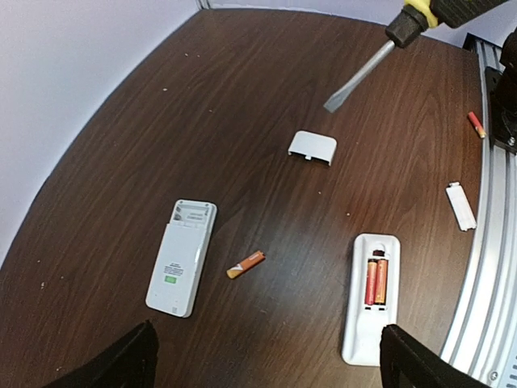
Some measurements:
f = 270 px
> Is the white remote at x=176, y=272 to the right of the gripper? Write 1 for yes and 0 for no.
0
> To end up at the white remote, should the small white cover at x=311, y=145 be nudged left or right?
left
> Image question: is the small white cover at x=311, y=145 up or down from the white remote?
up
